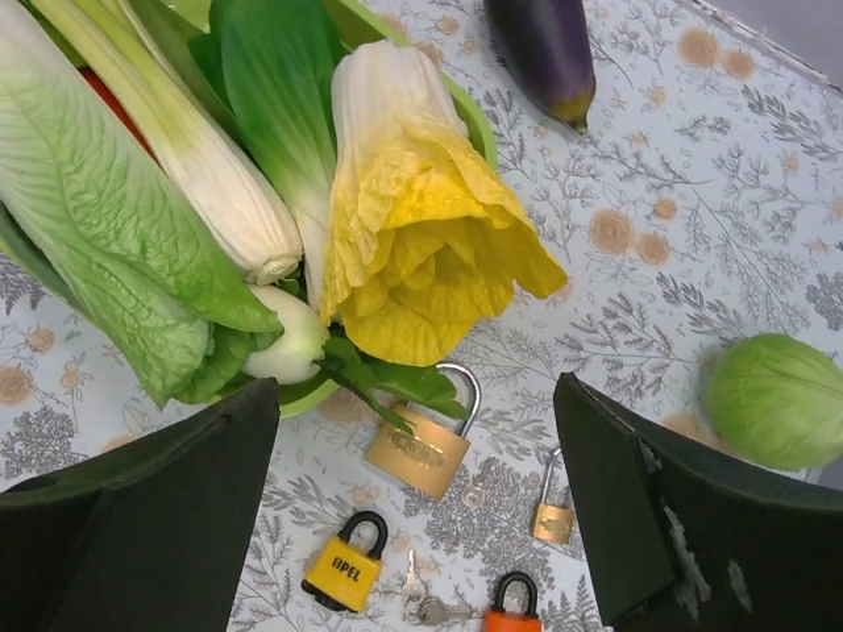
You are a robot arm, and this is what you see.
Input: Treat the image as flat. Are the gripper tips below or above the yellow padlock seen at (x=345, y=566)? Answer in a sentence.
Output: The gripper tips appear above the yellow padlock seen at (x=345, y=566) in the image.
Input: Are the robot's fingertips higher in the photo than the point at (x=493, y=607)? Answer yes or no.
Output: Yes.
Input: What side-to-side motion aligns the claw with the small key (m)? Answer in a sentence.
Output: For the fingers to line up with the small key, the hand should shift 0.039 metres to the right.
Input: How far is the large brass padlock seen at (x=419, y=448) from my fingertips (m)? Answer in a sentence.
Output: Measured from the fingertips, the large brass padlock seen at (x=419, y=448) is 0.255 metres away.
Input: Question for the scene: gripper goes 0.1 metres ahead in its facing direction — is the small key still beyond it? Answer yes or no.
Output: no
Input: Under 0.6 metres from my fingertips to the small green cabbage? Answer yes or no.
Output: yes
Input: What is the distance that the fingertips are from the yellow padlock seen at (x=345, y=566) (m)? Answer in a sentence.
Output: The yellow padlock seen at (x=345, y=566) is located 0.274 metres from the end effector's fingertips.
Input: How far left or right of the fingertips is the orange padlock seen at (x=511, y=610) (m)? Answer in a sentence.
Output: The lateral move that lines the hand up with the orange padlock seen at (x=511, y=610) is 0.071 metres to the right.
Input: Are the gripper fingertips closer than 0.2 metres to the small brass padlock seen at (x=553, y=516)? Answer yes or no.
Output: no
